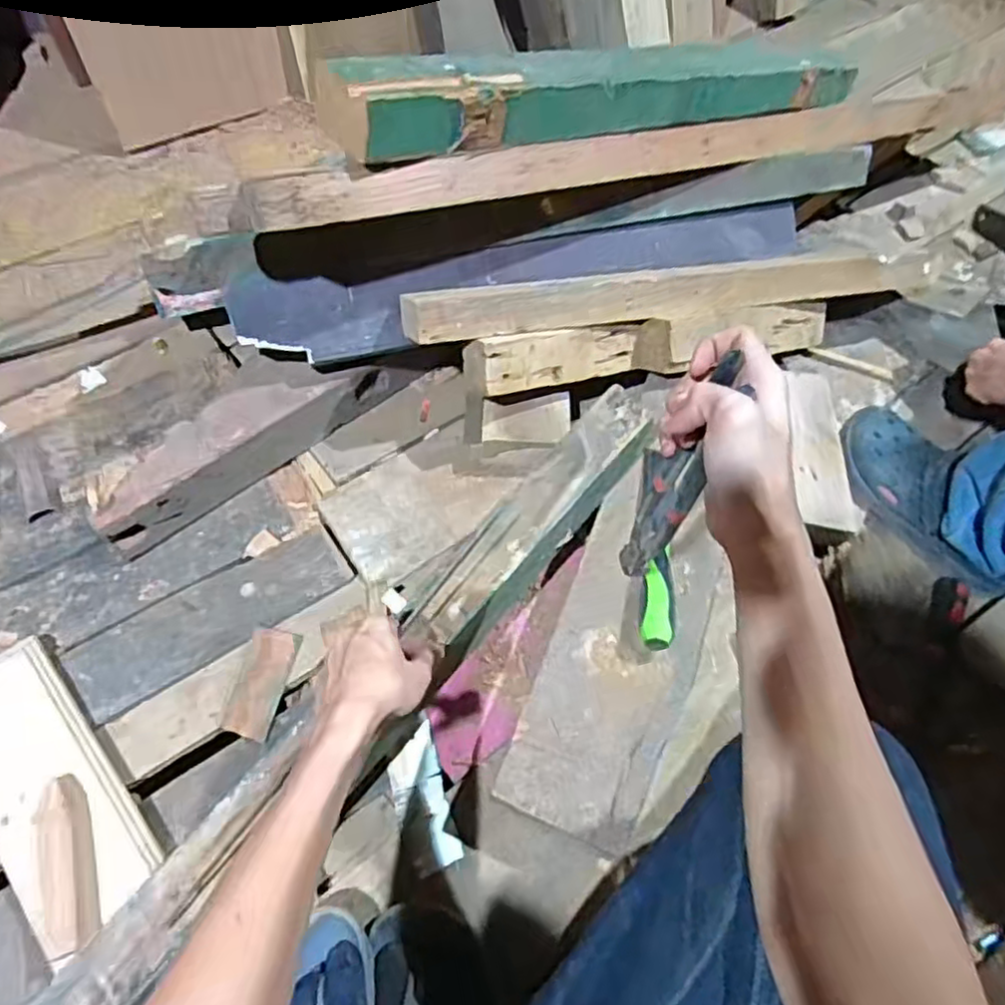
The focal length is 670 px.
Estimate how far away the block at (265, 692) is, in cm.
72.3
